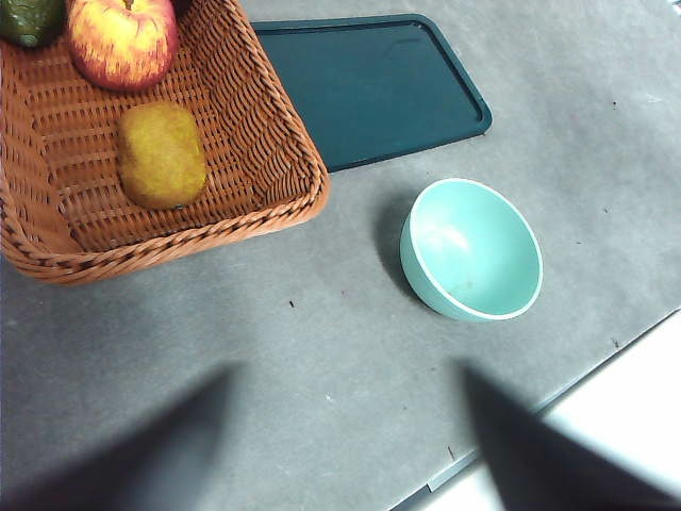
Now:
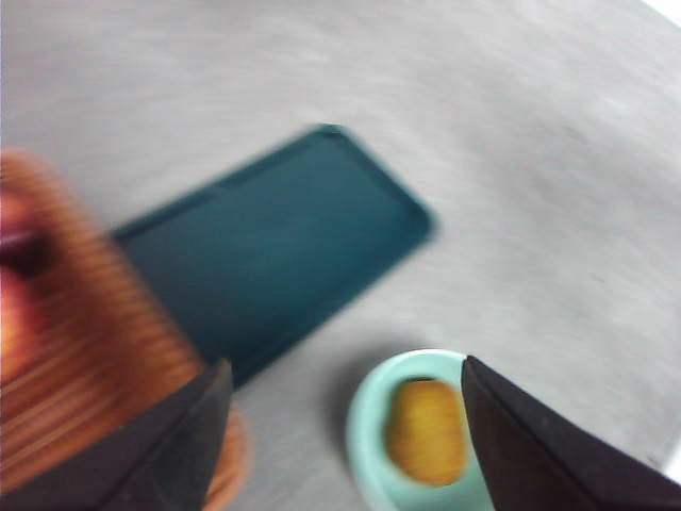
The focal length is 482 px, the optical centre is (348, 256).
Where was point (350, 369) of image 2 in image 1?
[399, 198]
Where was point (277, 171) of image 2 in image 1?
[372, 36]
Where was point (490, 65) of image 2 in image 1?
[558, 28]
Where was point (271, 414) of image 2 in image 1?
[334, 202]
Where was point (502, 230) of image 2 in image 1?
[539, 148]
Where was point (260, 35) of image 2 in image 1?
out of view
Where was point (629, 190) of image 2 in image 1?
[645, 159]
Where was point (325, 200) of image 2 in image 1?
[406, 72]
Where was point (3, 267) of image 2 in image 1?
out of view
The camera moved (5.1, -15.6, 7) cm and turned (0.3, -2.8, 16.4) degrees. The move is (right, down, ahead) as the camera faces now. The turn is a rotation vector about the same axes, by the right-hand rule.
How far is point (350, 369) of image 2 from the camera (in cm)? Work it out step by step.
Same point in image 1: (399, 198)
Lens distortion: small
Corrected for the turn = (399, 198) rotated by (-0.3, 2.8, -16.4) degrees = (404, 185)
Disparity in y = 185 - 369 = -184 px
Pixels from centre = 185 - 256 = -71 px
Depth = (focal length * move down - pixels from centre * move ahead) / disparity = (482 * (-15.6) - (-71) * 7) / (-184) = (-7519.2 - (-497)) / (-184) = -7022.2 / (-184) = 38.2 cm
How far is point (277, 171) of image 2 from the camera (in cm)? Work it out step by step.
Same point in image 1: (372, 36)
Lens distortion: small
Corrected for the turn = (372, 36) rotated by (-0.3, 2.8, -16.4) degrees = (333, 38)
Disparity in y = 38 - 171 = -133 px
Pixels from centre = 38 - 256 = -218 px
Depth = (focal length * move down - pixels from centre * move ahead) / disparity = (482 * (-15.6) - (-218) * 7) / (-133) = (-7519.2 - (-1526)) / (-133) = -5993.2 / (-133) = 45.1 cm
